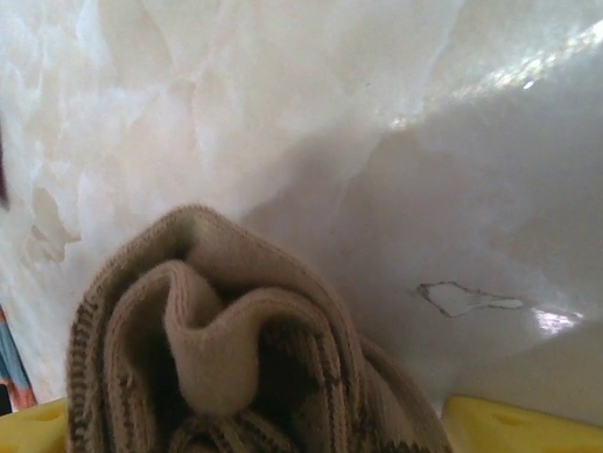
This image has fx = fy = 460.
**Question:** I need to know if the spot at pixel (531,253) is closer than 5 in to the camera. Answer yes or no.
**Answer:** Yes.

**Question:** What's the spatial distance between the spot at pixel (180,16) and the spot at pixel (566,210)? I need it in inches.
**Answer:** Best guess: 3.1 in.

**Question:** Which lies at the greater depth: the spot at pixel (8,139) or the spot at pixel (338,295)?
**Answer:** The spot at pixel (8,139) is further away.

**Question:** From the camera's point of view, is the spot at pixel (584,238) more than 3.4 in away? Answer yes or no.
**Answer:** No.

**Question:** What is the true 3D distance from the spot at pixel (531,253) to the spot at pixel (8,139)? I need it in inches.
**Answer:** roughly 7.0 in

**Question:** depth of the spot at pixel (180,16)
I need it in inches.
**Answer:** 3.6 in from the camera.

